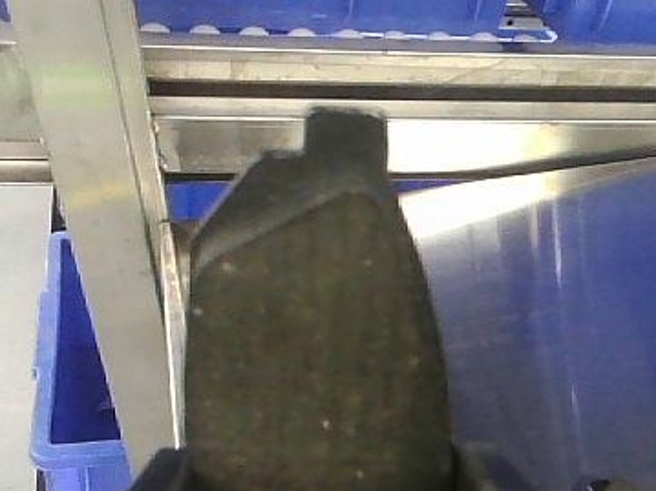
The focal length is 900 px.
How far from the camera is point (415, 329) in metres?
0.109

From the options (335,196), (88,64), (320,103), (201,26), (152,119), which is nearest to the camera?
(335,196)

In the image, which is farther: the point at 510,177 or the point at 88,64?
the point at 510,177

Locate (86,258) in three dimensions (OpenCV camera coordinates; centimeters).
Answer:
(-15.5, 0.9, 58.1)

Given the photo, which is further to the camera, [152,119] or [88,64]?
[152,119]

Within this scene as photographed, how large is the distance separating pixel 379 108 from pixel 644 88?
0.207 m

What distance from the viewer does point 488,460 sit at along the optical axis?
112 millimetres

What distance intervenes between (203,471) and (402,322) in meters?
0.031

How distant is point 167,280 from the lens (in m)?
0.536

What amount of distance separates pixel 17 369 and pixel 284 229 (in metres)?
1.676

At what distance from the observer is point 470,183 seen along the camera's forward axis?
60.9 centimetres

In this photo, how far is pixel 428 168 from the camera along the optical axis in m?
0.613

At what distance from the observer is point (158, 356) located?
644 mm

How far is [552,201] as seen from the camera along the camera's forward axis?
0.588 metres

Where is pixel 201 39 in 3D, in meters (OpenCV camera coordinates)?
(-0.081, -0.133, 0.588)

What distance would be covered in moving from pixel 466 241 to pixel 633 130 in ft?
0.539

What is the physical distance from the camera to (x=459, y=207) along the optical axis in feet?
1.917

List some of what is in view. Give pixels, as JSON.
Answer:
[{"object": "steel tabletop", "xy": [642, 303]}]
